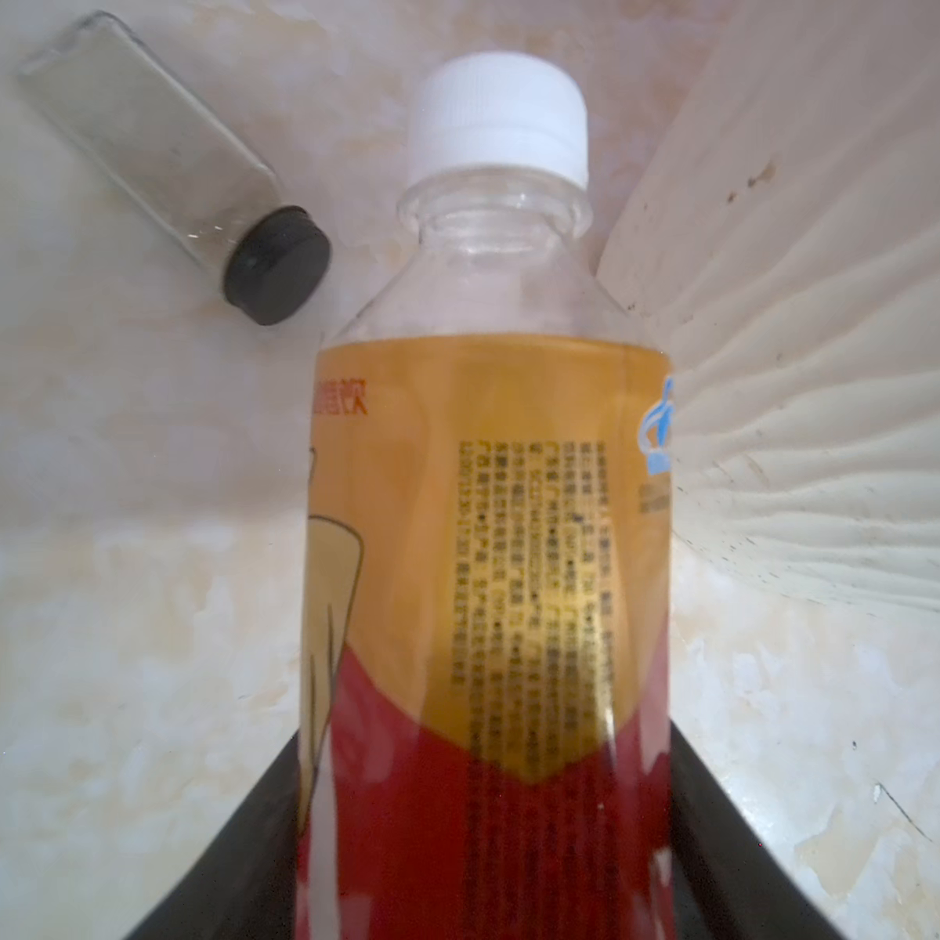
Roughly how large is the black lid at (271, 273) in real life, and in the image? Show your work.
True span ≈ 4.0 cm
Opposite edges: (244, 311), (311, 219)
Apparent span = √((311 - 244)² + (311 - 219)²) = 114 px
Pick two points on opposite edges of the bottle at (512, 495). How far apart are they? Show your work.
True span ≈ 5.3 cm
Opposite edges: (309, 497), (669, 494)
Apparent span = √((669 - 309)² + (497 - 494)²) = 360 px
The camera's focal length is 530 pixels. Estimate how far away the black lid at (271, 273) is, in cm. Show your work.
Depth = focal length · true span / apparent span = 530 · 4.0 / 114 = 18.6 cm
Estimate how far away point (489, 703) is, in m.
0.066
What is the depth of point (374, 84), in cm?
23.2
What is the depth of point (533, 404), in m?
0.069
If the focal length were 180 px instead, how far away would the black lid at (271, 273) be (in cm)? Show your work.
Depth = focal length · true span / apparent span = 180 · 4.0 / 114 = 6.3 cm
